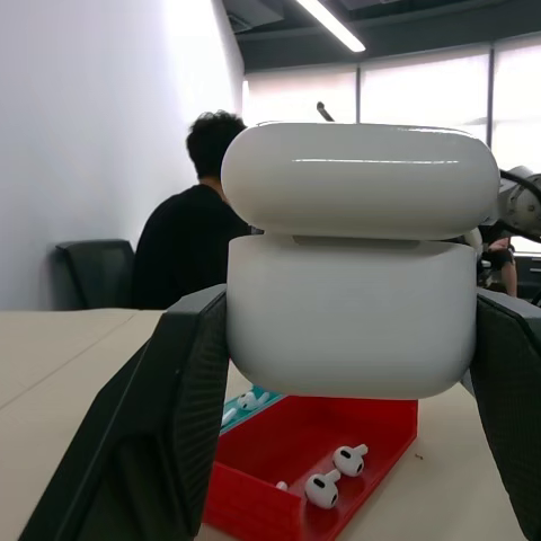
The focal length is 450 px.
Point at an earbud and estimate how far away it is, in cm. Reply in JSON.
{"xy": [347, 459], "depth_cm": 26.8}
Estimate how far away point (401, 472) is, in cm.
29.3
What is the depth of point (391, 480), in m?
0.283
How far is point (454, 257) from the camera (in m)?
0.087
